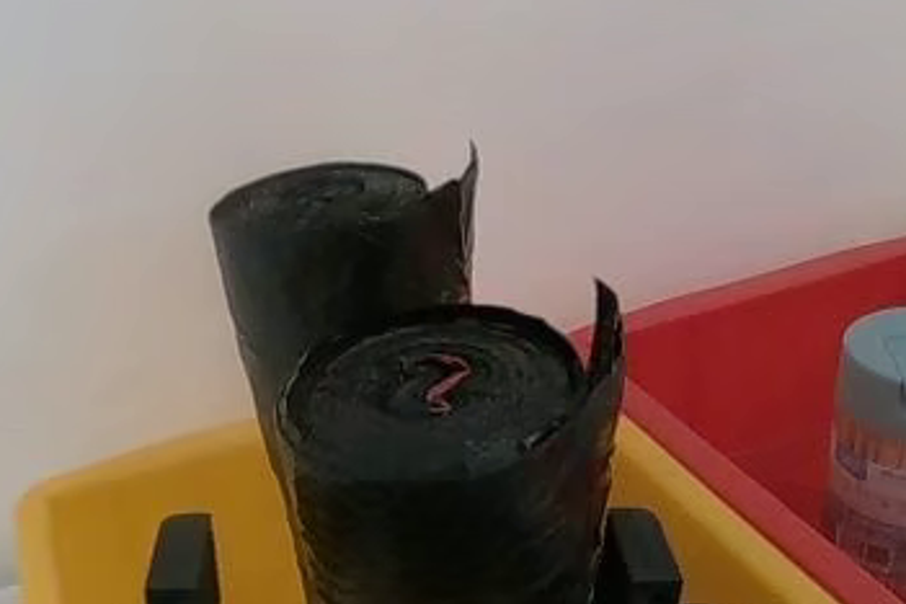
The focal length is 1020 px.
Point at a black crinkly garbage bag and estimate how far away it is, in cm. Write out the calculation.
Position in the image: (447, 432)
Edge pixels: (293, 512), (603, 524)
Size in the image = sqrt((603 - 293)^2 + (524 - 512)^2) = 310 px
True size: about 4.4 cm
Depth = focal length * true size / size in the image = 1020 * 4.4 / 310 = 14.5 cm
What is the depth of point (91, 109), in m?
0.33
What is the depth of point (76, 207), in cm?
34.6
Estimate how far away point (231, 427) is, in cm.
33.8
